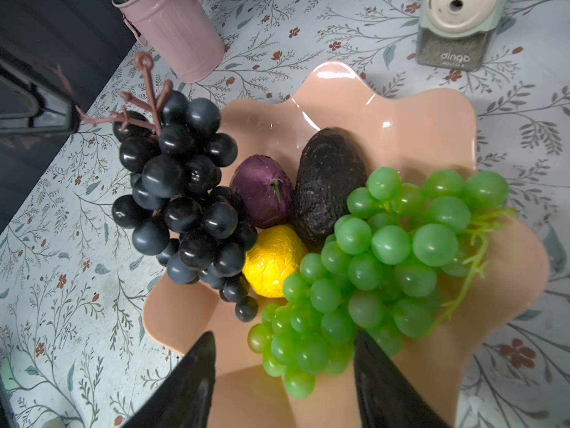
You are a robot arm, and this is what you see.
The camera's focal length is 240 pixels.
greater camera distance (the point at (377, 219), the point at (5, 346)) - The point at (5, 346).
estimated 3D distance, the point at (377, 219) to the point at (5, 346) - 50.8 centimeters.
the point at (82, 333) depth (from camera) - 28.8 centimeters.
the point at (70, 316) camera distance - 30.5 centimeters.
